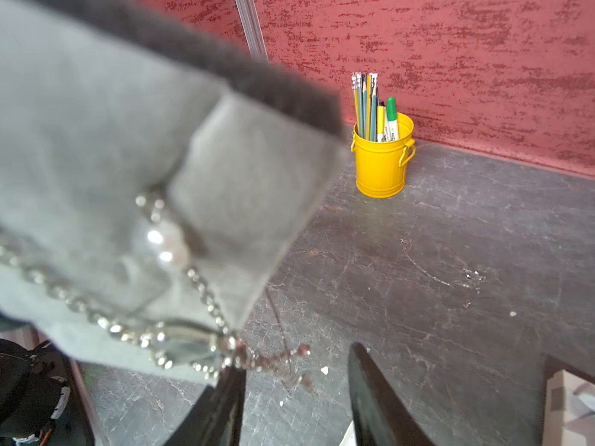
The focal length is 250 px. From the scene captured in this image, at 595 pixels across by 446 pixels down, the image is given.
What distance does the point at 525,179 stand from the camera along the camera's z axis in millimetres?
435

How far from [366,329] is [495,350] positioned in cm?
14.3

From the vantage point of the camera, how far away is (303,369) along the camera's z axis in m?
0.325

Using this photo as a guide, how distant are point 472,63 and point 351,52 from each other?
0.241 metres

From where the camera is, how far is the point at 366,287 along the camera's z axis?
376 mm

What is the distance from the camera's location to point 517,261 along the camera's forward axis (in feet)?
1.163

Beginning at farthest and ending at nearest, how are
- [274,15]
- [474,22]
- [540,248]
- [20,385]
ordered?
1. [274,15]
2. [474,22]
3. [540,248]
4. [20,385]

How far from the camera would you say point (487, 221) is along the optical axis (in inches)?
15.86

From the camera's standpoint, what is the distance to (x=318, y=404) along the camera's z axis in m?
0.299

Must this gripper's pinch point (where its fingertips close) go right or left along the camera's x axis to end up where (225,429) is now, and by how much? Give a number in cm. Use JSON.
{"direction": "left", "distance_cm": 2.0}

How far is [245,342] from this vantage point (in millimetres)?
361

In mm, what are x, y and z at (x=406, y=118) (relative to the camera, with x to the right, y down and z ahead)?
(183, -166, 423)

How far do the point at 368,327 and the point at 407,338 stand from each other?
0.048 metres

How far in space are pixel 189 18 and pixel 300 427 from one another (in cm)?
76.5

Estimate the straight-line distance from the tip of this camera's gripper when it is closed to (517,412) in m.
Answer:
0.310

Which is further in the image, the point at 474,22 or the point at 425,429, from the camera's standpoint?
the point at 474,22

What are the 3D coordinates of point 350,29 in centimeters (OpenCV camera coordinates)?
(11.1, -38.4, 52.6)

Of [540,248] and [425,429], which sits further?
[540,248]

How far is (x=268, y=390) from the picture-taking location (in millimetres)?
319

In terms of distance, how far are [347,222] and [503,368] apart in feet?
0.879

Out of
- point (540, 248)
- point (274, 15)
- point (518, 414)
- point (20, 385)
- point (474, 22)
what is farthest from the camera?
point (274, 15)

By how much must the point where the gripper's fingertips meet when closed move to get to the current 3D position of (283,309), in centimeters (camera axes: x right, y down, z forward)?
(-2.0, 7.2, 28.5)

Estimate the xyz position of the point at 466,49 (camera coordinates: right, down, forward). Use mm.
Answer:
(287, -276, 425)

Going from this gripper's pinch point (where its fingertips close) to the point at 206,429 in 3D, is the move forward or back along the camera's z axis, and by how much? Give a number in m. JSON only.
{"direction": "back", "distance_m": 0.036}

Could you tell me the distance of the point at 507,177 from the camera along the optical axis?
446 mm

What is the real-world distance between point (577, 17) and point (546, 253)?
0.964 feet

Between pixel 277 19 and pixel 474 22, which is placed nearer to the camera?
pixel 474 22
